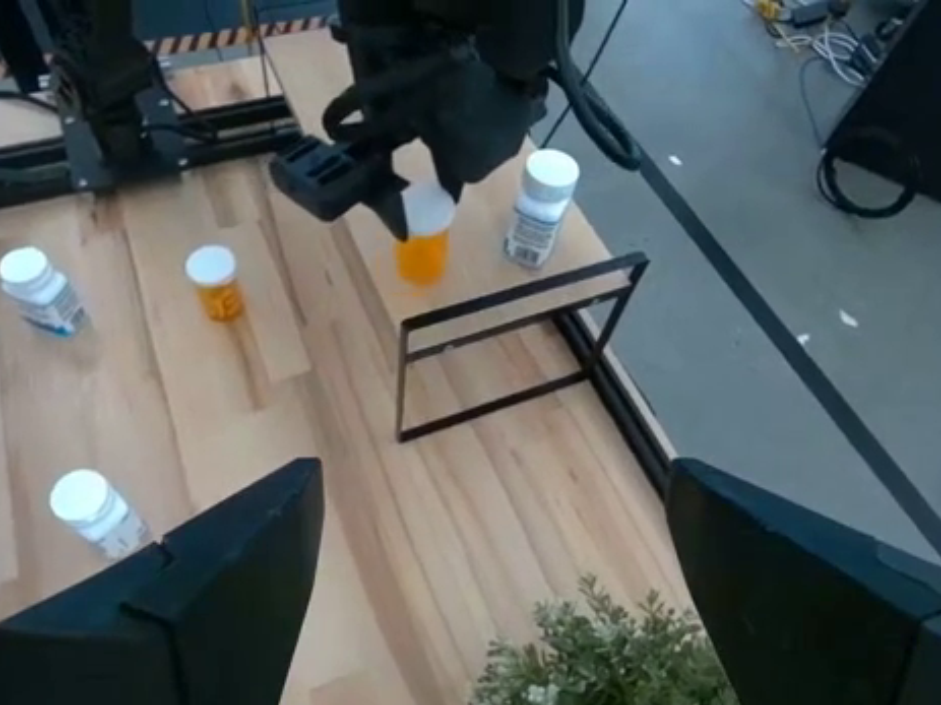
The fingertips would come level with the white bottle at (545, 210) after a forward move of 40 centimeters.
